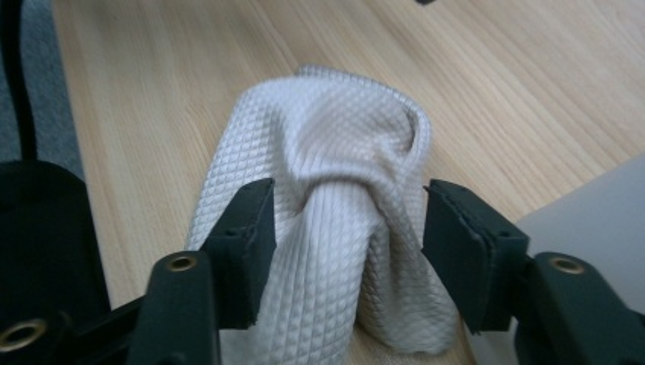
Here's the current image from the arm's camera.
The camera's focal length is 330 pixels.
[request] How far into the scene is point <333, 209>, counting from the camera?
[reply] about 0.104 m
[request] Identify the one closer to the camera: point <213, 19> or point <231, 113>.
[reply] point <231, 113>
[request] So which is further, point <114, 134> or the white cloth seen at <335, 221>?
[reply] point <114, 134>
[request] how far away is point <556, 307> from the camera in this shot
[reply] about 0.056 m
